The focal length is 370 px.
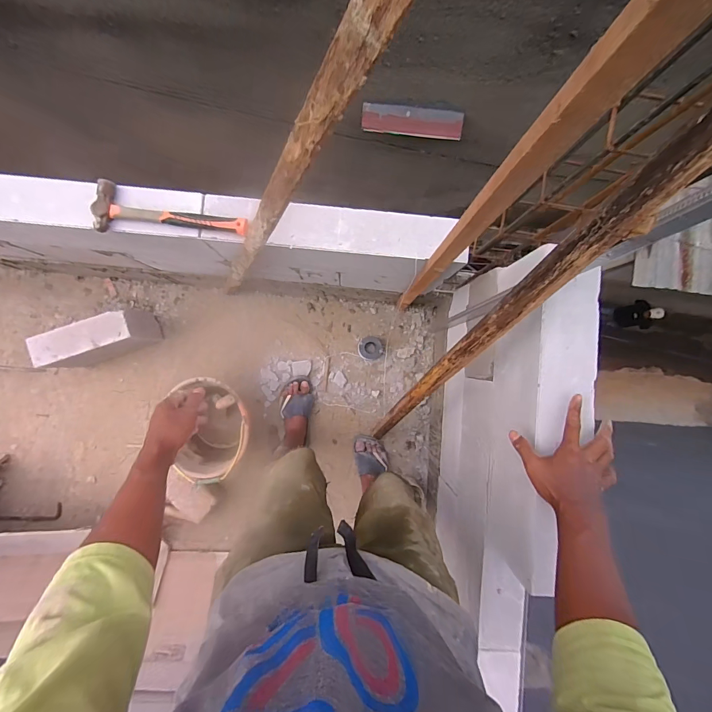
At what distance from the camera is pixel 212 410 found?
1360 millimetres

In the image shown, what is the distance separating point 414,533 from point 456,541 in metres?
0.417

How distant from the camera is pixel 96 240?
0.993m

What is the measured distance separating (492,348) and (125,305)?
4.347ft

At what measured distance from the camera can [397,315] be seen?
1402 mm

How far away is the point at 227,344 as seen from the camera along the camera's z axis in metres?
1.432

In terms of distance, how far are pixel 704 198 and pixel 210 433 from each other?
1.407m

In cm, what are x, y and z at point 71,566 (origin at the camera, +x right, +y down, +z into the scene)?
(-29.6, 21.9, 38.4)

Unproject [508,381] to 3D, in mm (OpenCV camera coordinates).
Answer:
(314, 53, 759)

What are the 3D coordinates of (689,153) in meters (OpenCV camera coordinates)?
(0.296, -0.180, 0.326)

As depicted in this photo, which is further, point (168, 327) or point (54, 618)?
point (168, 327)

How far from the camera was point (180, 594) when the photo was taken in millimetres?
1311

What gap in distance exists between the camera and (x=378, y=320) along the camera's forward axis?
140.9 cm

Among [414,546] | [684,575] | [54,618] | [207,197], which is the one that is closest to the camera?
[54,618]

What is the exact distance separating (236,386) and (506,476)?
102.9 cm

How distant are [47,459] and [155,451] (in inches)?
48.87

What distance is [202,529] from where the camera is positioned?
1395 mm

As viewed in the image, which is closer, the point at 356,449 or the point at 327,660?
the point at 327,660

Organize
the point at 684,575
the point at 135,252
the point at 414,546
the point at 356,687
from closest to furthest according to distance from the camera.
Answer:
the point at 356,687, the point at 414,546, the point at 135,252, the point at 684,575

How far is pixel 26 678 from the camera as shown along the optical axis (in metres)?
0.274

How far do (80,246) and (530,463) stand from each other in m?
1.207

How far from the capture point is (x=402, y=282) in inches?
43.62

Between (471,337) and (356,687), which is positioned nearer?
(356,687)
